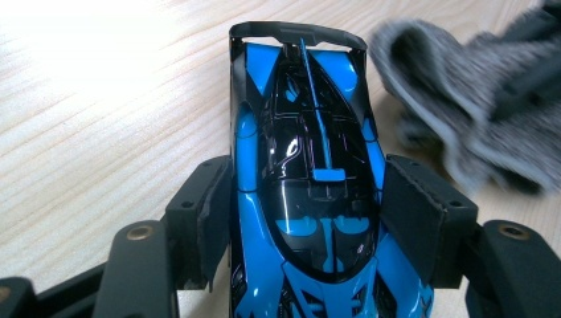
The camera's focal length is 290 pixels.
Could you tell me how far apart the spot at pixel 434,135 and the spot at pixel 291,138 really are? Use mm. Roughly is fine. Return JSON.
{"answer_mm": 88}
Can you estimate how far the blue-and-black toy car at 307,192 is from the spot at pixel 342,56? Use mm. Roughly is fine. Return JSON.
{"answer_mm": 75}
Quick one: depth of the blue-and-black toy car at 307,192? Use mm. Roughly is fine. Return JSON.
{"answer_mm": 86}
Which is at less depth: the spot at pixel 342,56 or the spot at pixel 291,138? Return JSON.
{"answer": "spot at pixel 291,138"}
